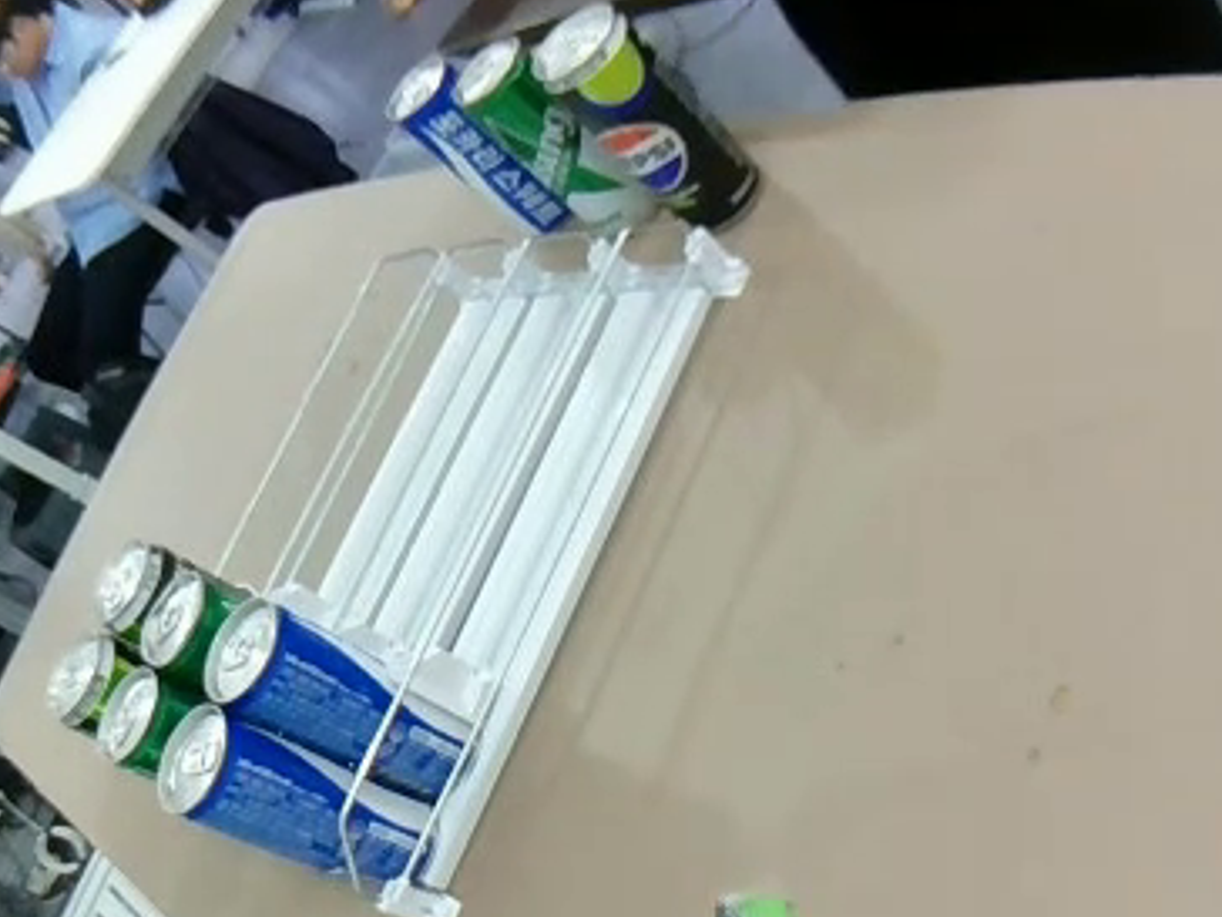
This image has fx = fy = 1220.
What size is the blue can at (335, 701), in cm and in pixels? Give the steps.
Real size ≈ 13.1 cm
Endpoints: (217, 642), (457, 762)
Size in the image = √((457 - 217)² + (762 - 642)²) = 268 px
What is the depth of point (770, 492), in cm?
55.1
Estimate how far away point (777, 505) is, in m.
0.544
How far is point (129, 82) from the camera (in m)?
1.923
